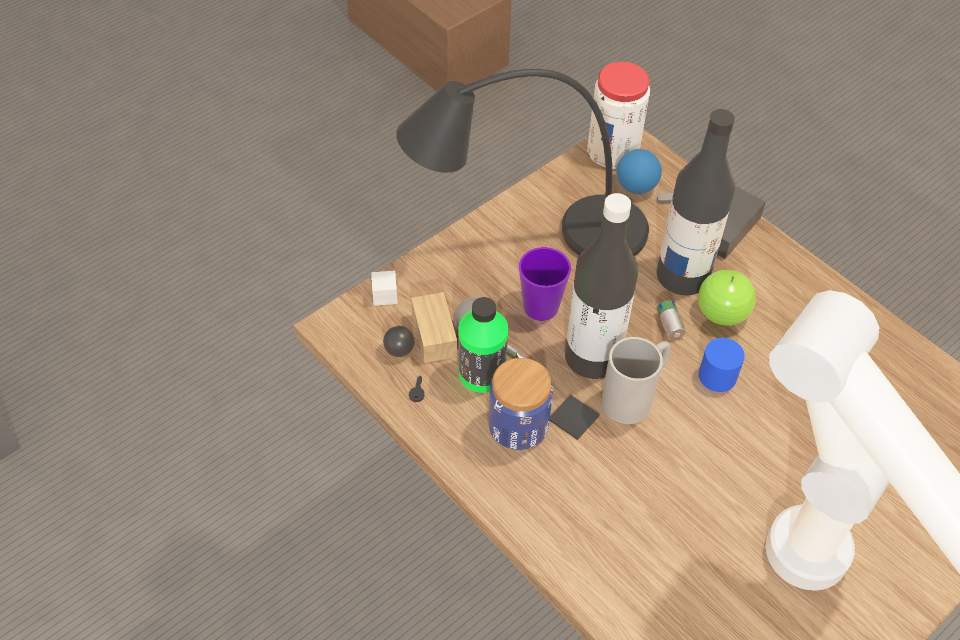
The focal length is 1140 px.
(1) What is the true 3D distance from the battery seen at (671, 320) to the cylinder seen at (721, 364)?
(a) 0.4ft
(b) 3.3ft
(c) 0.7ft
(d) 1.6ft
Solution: (a) 0.4ft
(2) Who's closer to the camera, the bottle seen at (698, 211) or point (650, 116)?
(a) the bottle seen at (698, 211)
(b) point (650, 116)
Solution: (a) the bottle seen at (698, 211)
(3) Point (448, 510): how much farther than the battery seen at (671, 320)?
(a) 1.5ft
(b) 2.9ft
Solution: (b) 2.9ft
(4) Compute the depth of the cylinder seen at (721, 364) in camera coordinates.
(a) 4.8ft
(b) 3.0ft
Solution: (a) 4.8ft
